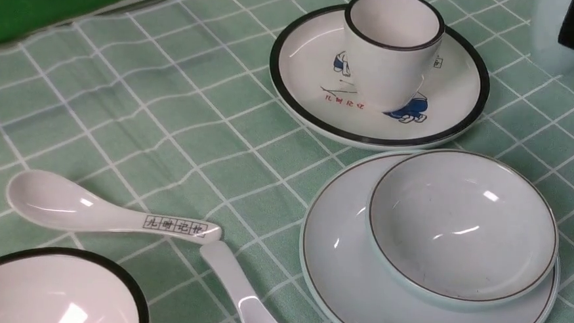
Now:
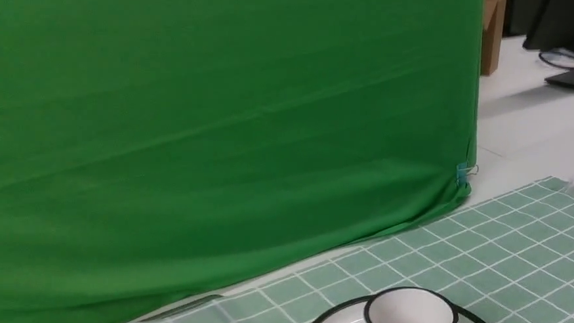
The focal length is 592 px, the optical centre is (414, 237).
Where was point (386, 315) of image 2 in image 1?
[368, 20]
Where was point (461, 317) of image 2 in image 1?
[445, 31]
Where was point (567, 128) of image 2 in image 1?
out of view
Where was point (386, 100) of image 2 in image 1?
out of view
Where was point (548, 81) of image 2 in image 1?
out of view
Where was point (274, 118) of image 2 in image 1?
out of view
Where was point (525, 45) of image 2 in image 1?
out of view
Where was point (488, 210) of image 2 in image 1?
out of view
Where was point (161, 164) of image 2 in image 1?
out of view
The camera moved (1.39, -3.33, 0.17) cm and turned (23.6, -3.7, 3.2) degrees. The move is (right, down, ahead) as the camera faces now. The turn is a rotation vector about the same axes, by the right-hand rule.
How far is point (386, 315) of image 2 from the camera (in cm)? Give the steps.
Same point in image 1: (368, 20)
Lens distortion: small
With the camera's turn undone = (368, 20) rotated by (-23.6, 3.7, -3.2) degrees = (404, 275)
Disparity in y = 275 - 315 = -40 px
Pixels from centre = 275 - 237 = 38 px
Depth = (focal length * move down - pixels from centre * move ahead) / disparity = (592 * (-3.33) - 38 * 0.17) / (-40) = (-1971.36 - 6.46) / (-40) = -1977.82 / (-40) = 49.4 cm
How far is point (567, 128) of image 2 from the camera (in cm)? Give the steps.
Same point in image 1: out of view, so can't triangulate
Depth: about 115.9 cm
